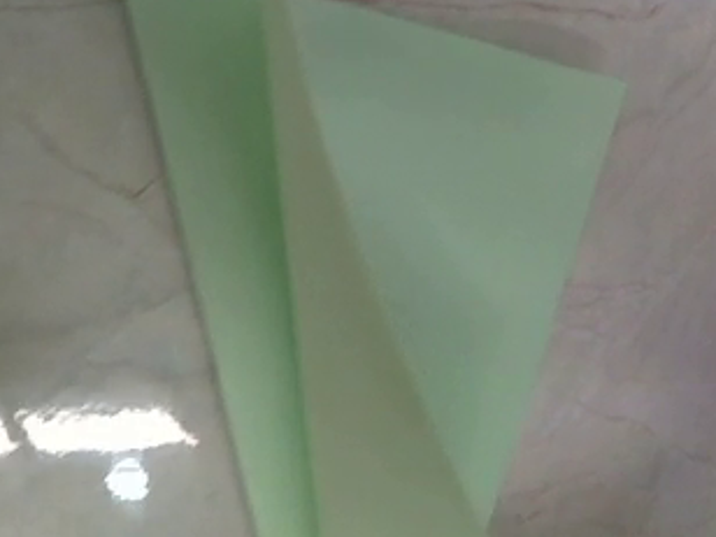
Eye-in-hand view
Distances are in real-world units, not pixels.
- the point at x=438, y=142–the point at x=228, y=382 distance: 2 inches
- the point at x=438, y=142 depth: 5 inches
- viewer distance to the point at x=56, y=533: 5 inches
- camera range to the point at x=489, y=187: 6 inches
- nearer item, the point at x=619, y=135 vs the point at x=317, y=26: the point at x=317, y=26
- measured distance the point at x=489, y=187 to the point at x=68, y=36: 3 inches
